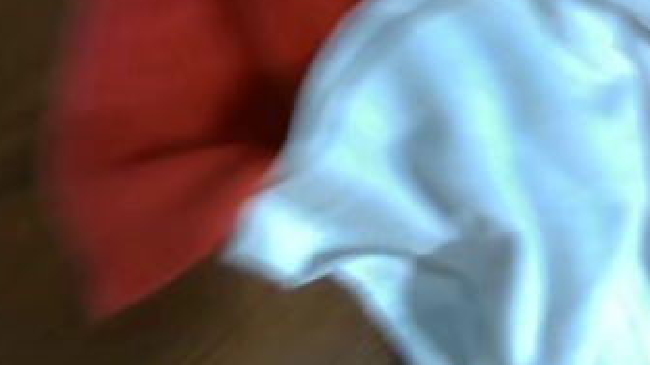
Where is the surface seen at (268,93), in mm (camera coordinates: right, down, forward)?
(-16, -27, 195)

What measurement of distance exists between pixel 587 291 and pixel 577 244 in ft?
0.050

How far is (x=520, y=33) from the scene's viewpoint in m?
0.192

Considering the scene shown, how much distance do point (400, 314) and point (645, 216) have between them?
0.279 feet

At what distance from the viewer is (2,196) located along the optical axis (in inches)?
7.79

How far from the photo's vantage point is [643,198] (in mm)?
189

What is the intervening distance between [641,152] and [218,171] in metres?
0.134

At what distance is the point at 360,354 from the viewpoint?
193 millimetres

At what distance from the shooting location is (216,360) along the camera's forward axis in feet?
0.638

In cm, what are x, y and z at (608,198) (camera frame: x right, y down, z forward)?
(9.1, 0.5, 19.0)

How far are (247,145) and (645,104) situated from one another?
0.127 metres

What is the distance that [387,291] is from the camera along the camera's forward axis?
0.192 metres

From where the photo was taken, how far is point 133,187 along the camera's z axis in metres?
0.197

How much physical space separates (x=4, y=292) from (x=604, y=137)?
0.190 m

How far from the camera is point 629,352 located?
0.188 m

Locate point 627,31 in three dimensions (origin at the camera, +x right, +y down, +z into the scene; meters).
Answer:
(0.098, -0.049, 0.192)

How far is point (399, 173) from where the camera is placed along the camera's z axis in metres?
0.193

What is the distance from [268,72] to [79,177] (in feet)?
0.210
